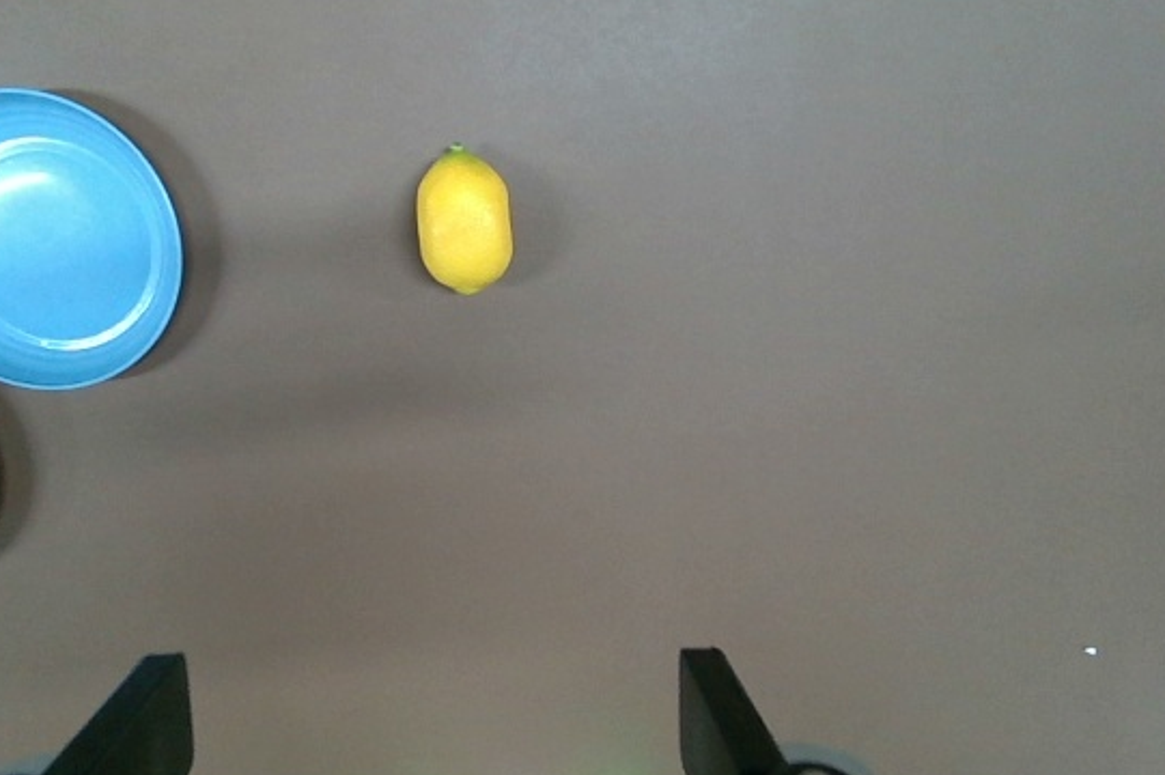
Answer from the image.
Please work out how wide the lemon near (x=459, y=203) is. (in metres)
0.06 m
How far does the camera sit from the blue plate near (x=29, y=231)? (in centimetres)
56 cm
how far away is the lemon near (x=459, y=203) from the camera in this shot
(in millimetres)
500 mm
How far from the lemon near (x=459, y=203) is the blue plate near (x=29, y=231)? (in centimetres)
30 cm
